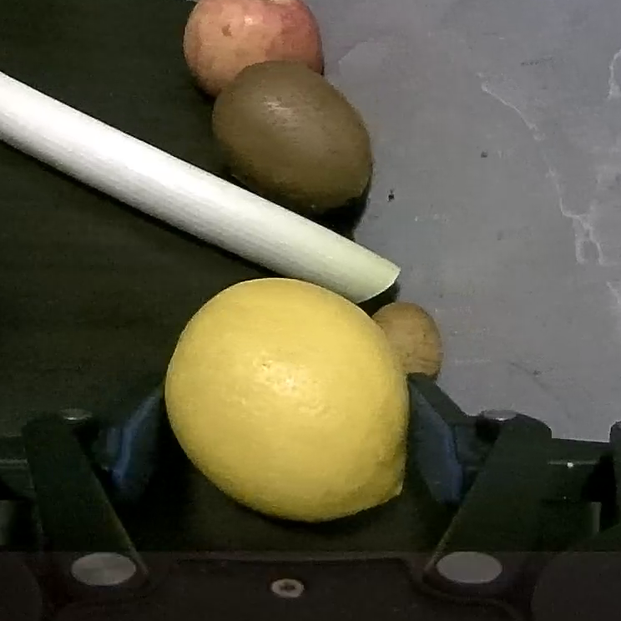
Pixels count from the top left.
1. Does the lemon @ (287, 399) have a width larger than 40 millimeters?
Yes
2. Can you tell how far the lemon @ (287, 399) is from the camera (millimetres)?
115
